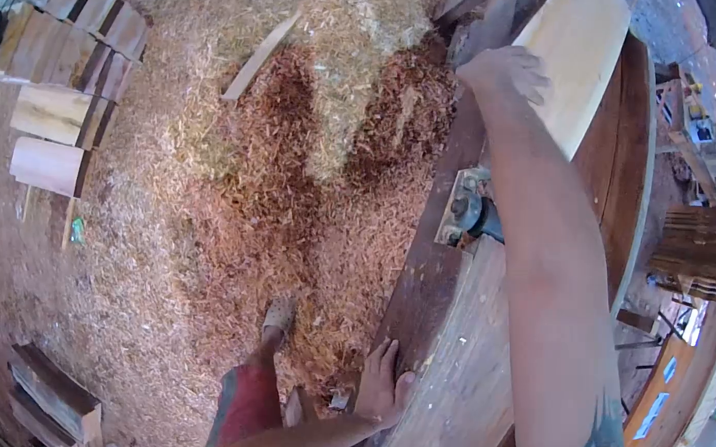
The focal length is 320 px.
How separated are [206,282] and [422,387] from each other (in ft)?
2.884

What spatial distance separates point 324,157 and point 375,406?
0.633m

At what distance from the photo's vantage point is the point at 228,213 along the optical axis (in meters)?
0.901

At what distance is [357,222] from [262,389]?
54.9 cm

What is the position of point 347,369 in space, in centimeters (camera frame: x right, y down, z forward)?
(-3.5, 49.5, 99.6)

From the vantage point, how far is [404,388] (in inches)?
19.09

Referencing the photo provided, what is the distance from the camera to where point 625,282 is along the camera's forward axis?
43.6 cm

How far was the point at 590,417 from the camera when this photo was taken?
5.47 inches

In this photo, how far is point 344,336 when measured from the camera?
1028 mm

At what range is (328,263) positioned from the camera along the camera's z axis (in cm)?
105.2

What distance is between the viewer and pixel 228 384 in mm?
707

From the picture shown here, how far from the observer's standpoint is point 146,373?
1.102 m

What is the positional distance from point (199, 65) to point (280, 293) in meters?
0.808

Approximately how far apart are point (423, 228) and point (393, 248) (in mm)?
247

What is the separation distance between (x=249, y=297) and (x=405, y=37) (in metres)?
1.043

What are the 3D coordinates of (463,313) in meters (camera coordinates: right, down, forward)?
(0.179, 0.152, 0.503)

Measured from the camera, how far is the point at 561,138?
43.4 cm

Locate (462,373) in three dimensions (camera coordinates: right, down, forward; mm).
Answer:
(191, 270, 508)
